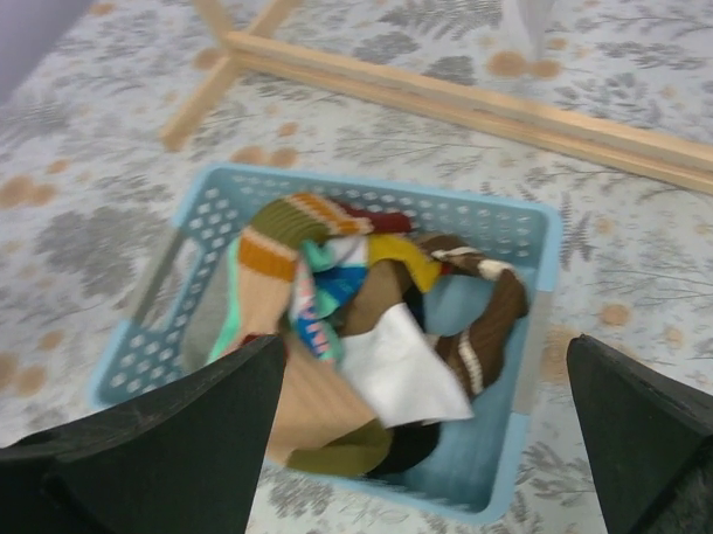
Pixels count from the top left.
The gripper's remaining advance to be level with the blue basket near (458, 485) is 3.8 cm.
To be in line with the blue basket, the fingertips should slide 2.2 cm right.
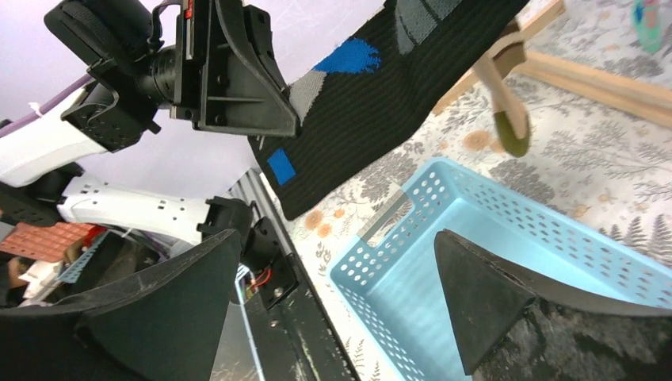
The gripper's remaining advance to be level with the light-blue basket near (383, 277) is 13.2 cm.
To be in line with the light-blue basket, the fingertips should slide 6.2 cm right.
